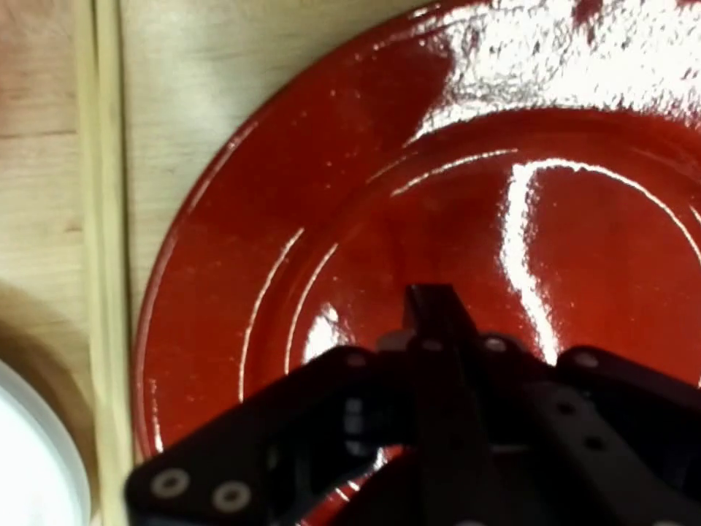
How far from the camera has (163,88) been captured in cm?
16.2

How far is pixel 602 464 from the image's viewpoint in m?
0.082

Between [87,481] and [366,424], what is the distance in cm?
13.6

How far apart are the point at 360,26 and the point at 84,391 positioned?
16.0 cm

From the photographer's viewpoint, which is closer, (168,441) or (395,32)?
(395,32)

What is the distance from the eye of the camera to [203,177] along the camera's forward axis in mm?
154

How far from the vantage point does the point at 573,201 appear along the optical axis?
7.03 inches

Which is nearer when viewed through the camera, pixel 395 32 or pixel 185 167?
pixel 395 32

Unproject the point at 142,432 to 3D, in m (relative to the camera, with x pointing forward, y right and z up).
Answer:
(0.171, -0.067, -0.054)

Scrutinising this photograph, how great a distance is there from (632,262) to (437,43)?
101 mm

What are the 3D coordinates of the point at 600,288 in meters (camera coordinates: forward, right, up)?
(0.188, 0.087, -0.009)

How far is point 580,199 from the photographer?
0.178 m

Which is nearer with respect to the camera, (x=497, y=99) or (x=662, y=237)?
(x=497, y=99)

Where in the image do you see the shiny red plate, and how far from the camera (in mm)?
(307,168), 161 mm

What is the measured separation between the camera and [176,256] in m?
0.158

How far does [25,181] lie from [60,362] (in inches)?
2.62

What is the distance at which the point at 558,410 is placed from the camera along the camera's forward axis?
0.316 feet

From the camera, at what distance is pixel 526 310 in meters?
0.188
